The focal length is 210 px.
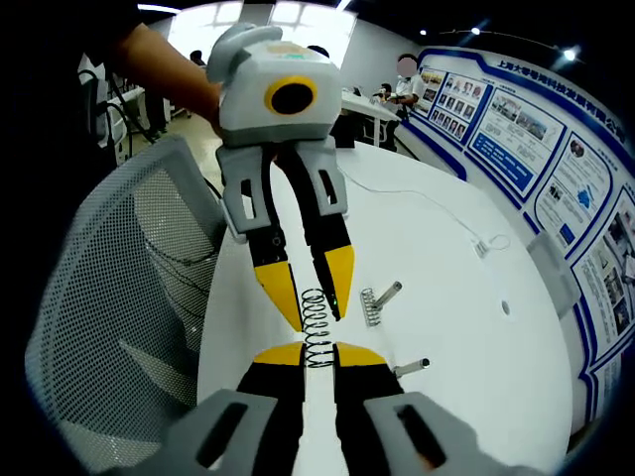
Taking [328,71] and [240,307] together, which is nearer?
[328,71]

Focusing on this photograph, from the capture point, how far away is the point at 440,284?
0.335 m

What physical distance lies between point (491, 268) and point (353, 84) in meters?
4.522

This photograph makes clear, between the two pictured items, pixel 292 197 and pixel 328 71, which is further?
pixel 292 197

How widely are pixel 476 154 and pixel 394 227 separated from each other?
2.653 m

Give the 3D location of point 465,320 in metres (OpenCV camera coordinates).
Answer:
(0.259, 0.135, 0.292)

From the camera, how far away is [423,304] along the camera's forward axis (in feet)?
0.966

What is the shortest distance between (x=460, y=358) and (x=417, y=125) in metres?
4.141

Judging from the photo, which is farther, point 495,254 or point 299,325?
point 495,254

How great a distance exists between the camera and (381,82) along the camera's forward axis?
3297 mm

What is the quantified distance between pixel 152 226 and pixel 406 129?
4551mm

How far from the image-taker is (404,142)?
3.694 meters

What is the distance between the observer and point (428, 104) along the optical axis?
9.077ft

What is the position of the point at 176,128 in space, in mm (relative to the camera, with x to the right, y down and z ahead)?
(-2292, -1851, 2320)

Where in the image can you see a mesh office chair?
(120, 288)

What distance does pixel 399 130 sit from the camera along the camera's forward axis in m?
3.830

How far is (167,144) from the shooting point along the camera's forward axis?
180 mm

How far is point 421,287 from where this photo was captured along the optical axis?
0.319m
